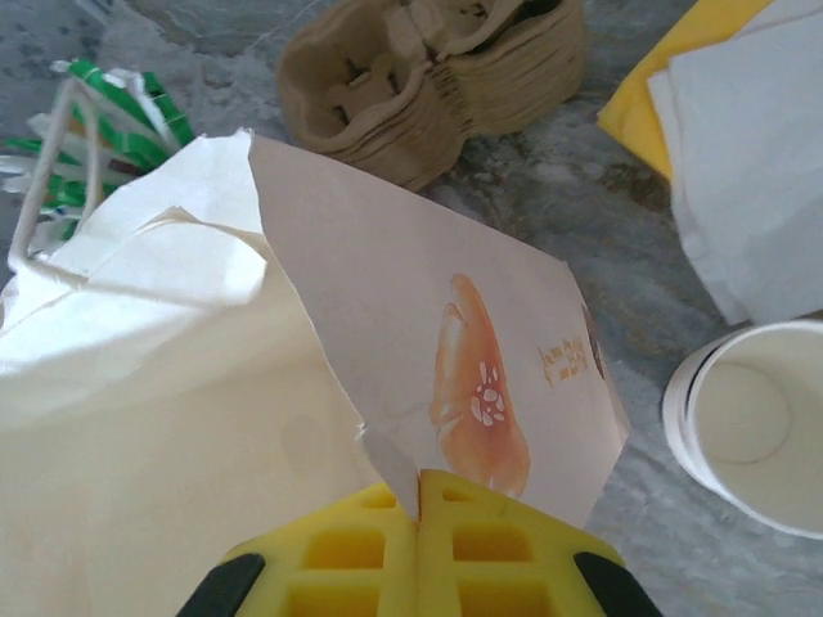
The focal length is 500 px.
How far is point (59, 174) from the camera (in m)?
0.313
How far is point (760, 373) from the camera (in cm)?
30.0
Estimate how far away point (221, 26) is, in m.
0.575
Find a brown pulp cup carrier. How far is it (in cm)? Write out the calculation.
Pixel: (387, 82)
Endpoints: (280, 95), (570, 95)
Size in pixels = 570 - 280 = 290 px
Actual size: about 22.0 cm
Depth = focal length * actual size / size in pixels = 500 * 22.0 / 290 = 37.9 cm
